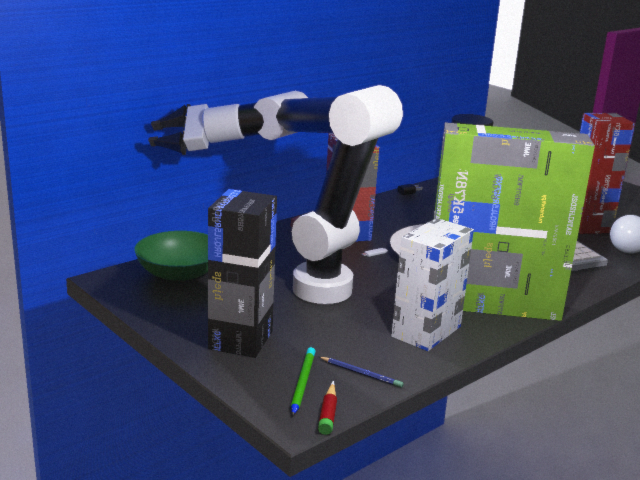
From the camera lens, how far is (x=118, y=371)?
1.606 meters

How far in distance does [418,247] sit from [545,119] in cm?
489.9

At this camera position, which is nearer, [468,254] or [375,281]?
[468,254]

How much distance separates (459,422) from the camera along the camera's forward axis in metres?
2.481

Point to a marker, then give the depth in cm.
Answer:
(328, 411), 97.2 cm

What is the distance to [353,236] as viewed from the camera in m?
1.244

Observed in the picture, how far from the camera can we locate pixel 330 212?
3.921 ft

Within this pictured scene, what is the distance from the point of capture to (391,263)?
139.1 centimetres

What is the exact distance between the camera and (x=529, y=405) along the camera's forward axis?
2.581 metres

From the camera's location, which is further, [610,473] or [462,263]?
[610,473]

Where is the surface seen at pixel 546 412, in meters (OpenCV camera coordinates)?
(0.682, 0.519, 2.551)

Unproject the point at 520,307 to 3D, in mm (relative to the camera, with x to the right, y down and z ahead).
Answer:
(293, 98, 1236)

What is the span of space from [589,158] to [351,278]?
0.376m

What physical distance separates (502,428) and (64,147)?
5.256 feet

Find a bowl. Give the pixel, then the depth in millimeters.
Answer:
(174,254), 1355 millimeters

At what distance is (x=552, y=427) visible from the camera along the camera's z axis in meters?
2.482

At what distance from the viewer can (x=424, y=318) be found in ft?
3.691

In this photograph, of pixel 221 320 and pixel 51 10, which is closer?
pixel 221 320

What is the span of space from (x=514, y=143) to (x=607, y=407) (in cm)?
170.2
